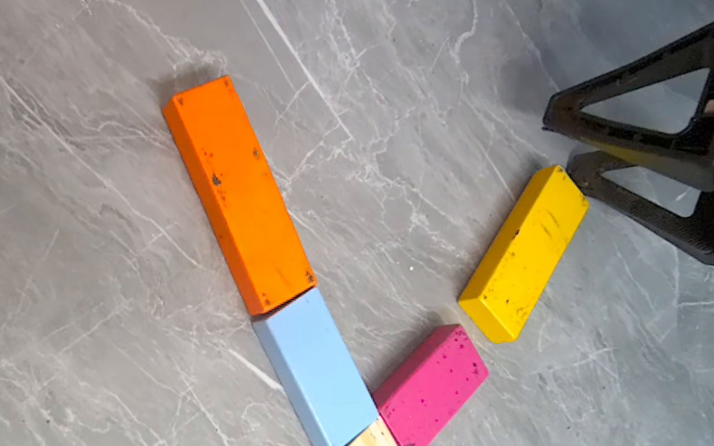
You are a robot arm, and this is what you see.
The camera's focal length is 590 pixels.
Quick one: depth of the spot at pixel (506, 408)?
The depth is 0.316 m.
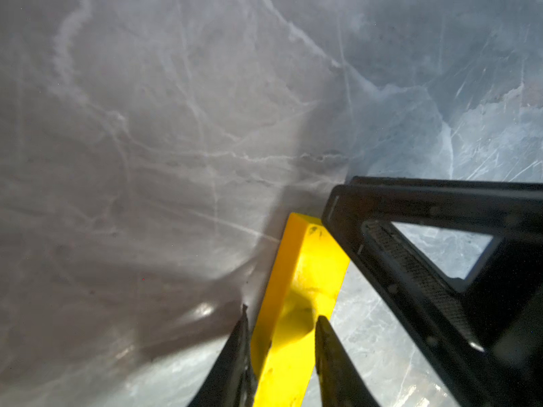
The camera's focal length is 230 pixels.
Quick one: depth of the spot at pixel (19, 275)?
The depth is 0.066 m.
